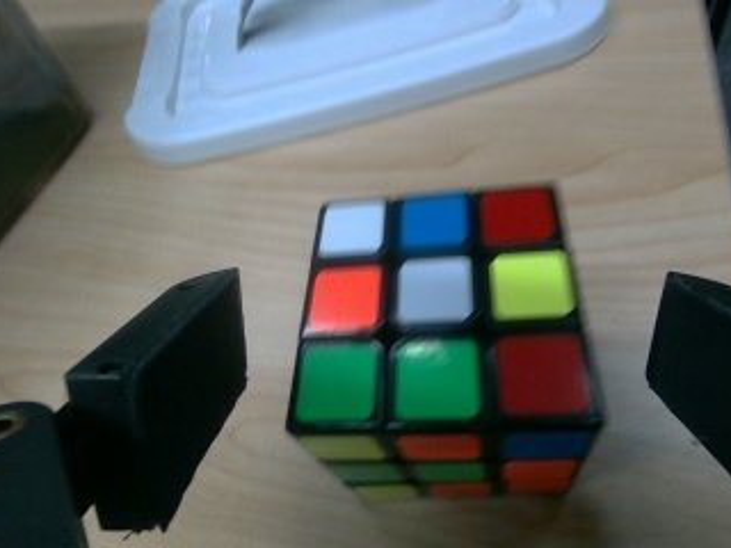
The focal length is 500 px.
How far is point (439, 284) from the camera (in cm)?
9.9
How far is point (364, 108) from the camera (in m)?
0.223
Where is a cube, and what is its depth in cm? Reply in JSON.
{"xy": [439, 343], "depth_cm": 9.2}
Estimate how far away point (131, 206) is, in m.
0.220
